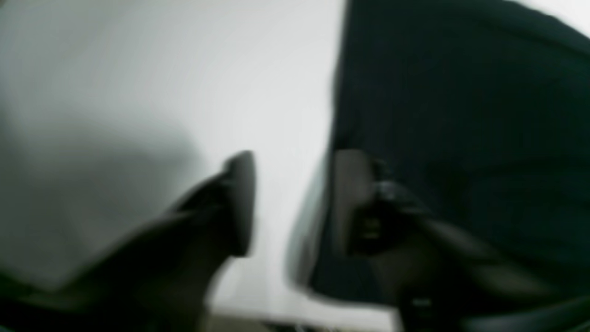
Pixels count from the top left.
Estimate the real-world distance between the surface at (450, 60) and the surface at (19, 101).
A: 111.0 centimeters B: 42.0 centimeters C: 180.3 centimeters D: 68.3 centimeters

B

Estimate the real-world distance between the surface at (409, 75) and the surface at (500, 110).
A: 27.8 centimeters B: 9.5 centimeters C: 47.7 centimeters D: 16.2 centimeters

B

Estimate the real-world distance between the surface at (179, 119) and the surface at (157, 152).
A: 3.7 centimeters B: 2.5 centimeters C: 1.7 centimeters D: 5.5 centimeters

A

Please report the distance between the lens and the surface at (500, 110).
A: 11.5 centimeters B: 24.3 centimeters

B

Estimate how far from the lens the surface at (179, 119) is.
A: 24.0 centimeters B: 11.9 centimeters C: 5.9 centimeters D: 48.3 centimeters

A

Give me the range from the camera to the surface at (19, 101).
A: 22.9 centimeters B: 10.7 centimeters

A

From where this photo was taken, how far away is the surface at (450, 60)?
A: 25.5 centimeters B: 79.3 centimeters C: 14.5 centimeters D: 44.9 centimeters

A

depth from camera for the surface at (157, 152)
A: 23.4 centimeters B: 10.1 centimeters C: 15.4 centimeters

A

